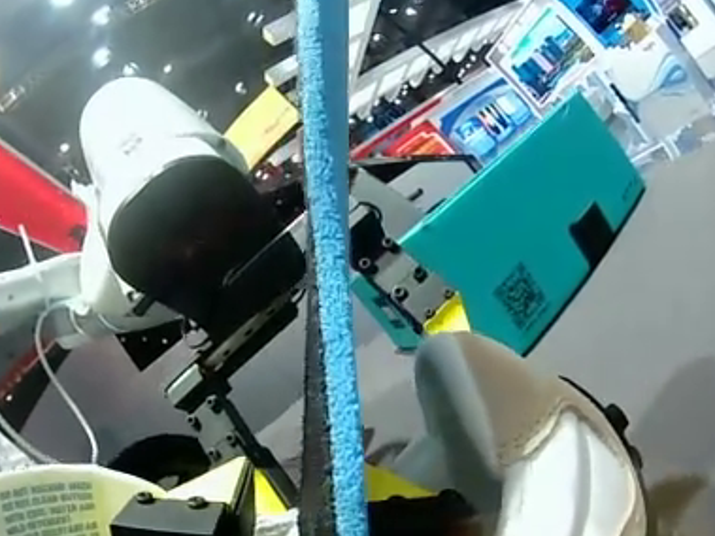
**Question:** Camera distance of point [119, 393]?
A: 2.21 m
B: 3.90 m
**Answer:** A

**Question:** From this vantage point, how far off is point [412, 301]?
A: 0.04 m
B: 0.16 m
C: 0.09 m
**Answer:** B

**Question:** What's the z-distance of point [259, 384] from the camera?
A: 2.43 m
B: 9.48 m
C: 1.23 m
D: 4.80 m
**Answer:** A

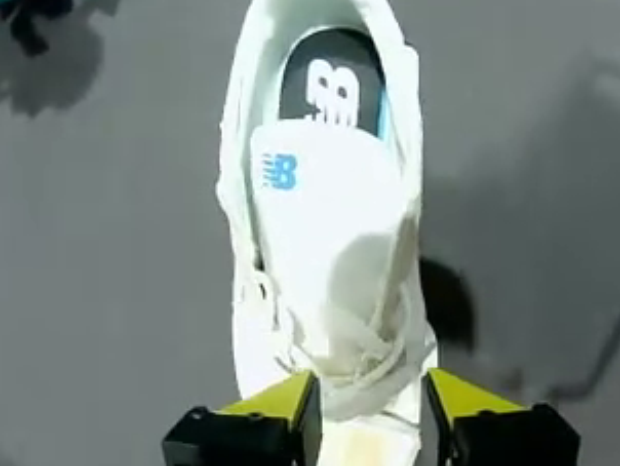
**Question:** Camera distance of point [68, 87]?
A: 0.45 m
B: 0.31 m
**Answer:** B

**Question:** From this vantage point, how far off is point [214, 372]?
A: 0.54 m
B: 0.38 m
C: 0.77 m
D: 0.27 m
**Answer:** D

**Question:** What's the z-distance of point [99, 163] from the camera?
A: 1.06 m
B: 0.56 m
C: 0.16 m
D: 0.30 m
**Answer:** D

